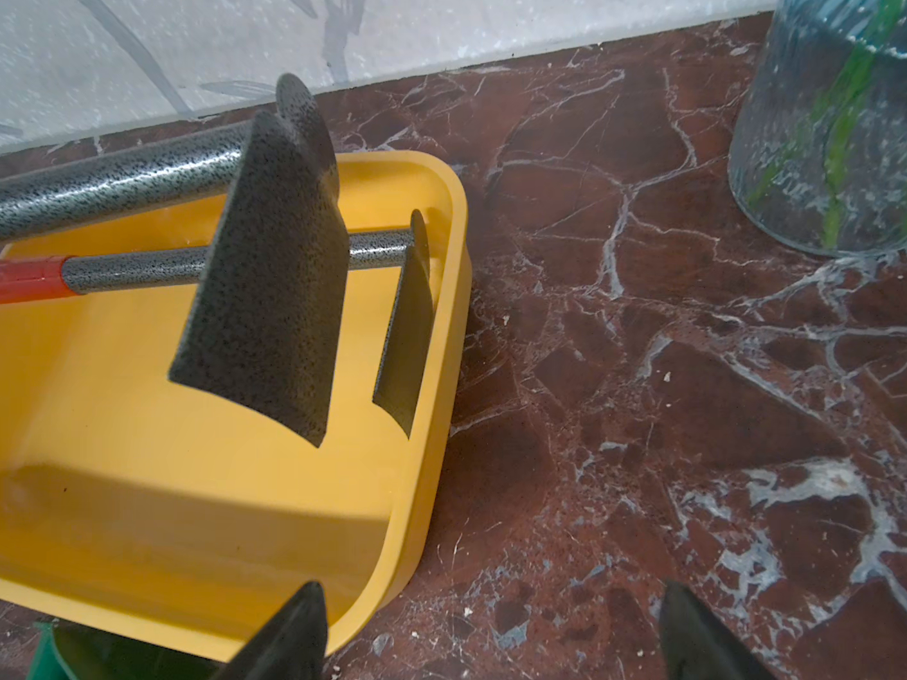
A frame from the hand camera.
Left of the end effector or right of it, where's the shallow yellow plastic storage box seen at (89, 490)?

Horizontally, the shallow yellow plastic storage box is offset from the gripper to the left.

How far do I need to slide sideways to line up with the red grip?

The lateral offset of the red grip from the gripper fingertips is 31.0 centimetres to the left.

How far must you still advance to be level with the red grip?

Measured along the approach axis, the fingertips are short of the red grip by 19.9 centimetres.

